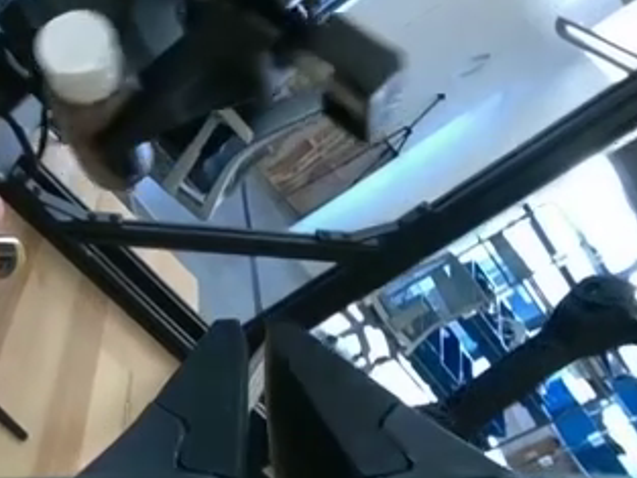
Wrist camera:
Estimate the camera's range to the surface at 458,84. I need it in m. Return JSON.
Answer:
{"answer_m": 4.97}
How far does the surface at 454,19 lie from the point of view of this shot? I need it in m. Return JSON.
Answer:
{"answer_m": 4.86}
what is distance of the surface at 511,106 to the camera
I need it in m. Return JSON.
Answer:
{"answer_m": 4.97}
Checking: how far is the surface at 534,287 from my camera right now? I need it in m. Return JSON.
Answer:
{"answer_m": 4.97}
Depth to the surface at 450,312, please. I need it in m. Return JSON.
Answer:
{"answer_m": 4.86}
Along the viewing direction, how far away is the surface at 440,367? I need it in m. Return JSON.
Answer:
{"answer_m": 4.68}
